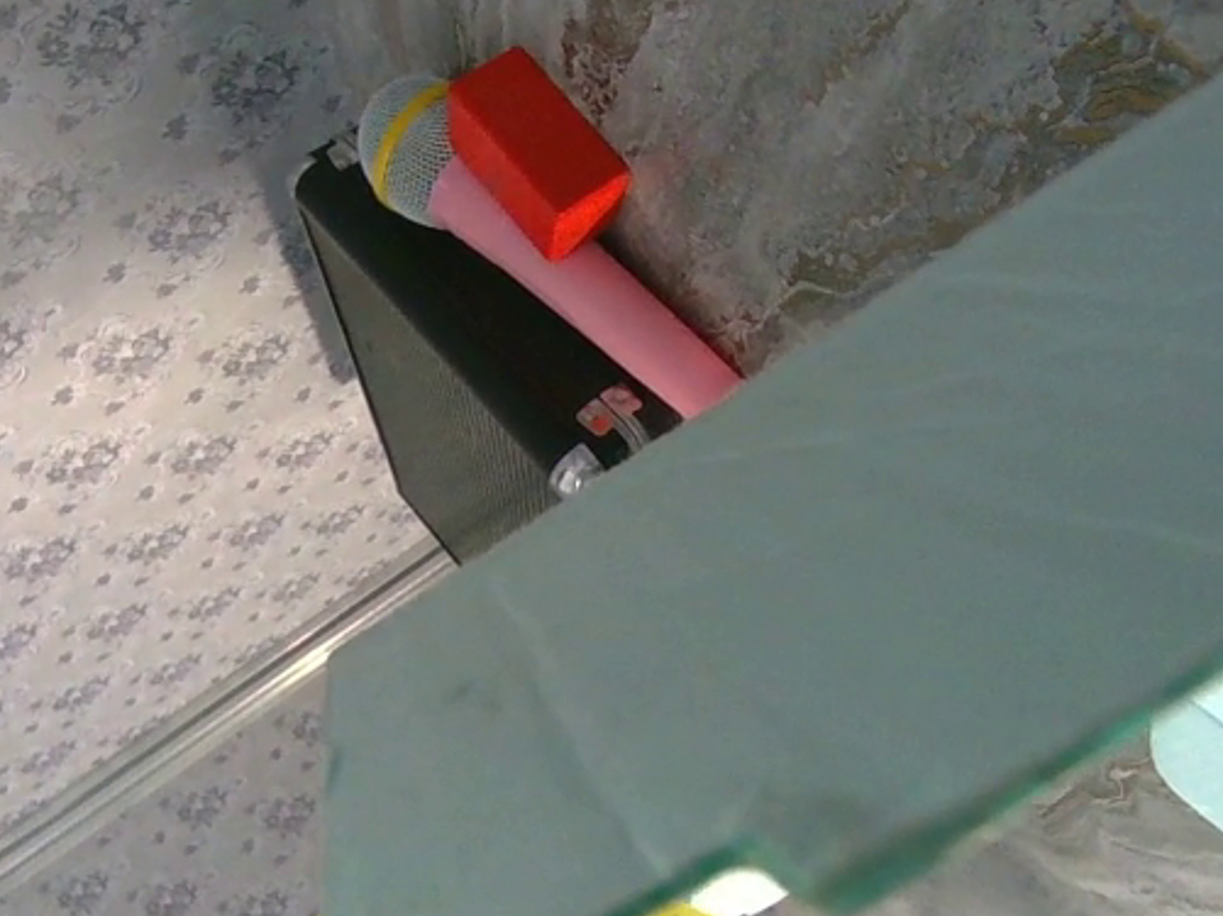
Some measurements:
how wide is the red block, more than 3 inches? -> No
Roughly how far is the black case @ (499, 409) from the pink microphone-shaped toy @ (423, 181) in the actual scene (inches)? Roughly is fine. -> Approx. 3 inches
